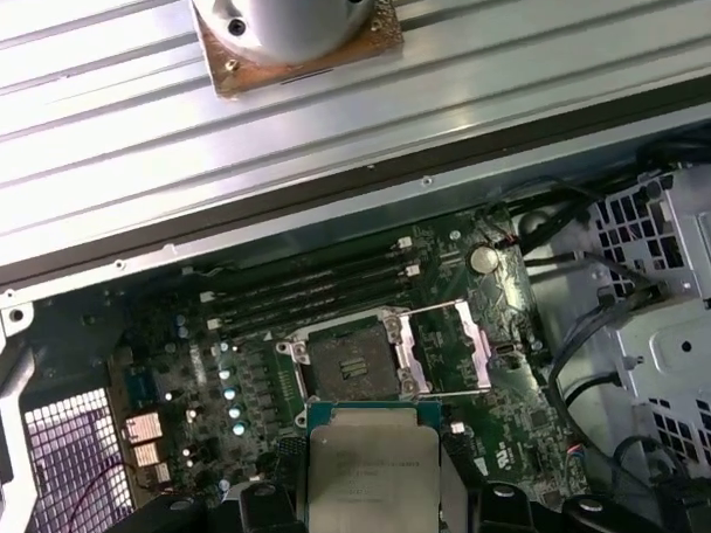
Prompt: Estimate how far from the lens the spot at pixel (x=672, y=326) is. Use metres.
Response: ~0.26 metres

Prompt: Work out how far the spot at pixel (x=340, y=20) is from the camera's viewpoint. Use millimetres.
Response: ~348 millimetres

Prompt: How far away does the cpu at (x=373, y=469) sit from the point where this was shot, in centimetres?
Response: ~15 centimetres

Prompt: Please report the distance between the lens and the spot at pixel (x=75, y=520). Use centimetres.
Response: ~24 centimetres

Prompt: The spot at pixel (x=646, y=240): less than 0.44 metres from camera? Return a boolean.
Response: True

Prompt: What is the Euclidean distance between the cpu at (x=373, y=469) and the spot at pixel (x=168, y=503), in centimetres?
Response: ~7 centimetres

